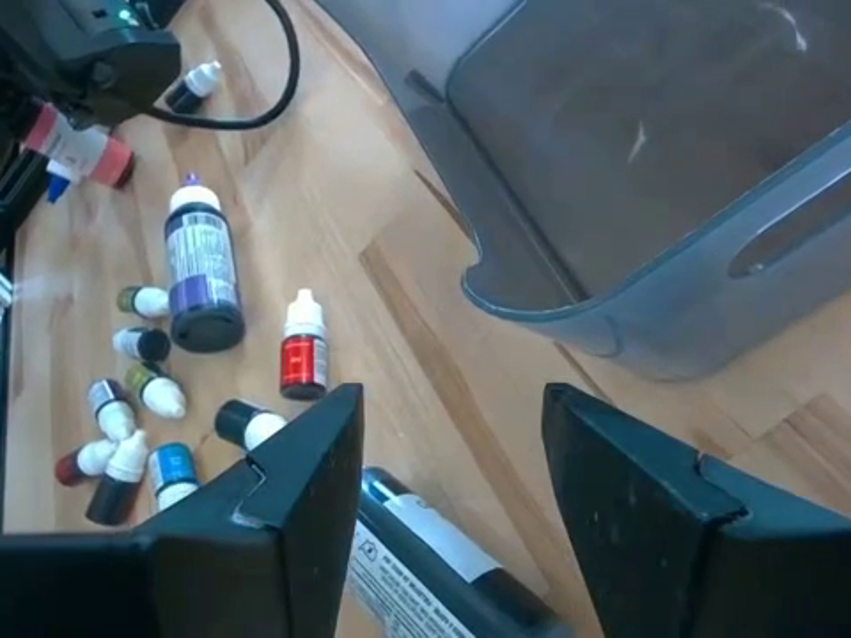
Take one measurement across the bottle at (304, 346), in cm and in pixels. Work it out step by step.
Actual span ≈ 4.9 cm
Opposite edges: (304, 289), (304, 399)
Apparent span = 399 - 289 = 110 px
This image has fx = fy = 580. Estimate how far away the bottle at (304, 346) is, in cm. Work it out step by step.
Depth = focal length * actual span / apparent span = 580 * 4.9 / 110 = 25.8 cm
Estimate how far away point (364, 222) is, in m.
0.264
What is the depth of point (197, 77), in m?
0.405
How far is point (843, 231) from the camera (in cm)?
11.3
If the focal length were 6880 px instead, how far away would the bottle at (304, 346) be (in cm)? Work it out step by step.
Depth = focal length * actual span / apparent span = 6880 * 4.9 / 110 = 306.5 cm
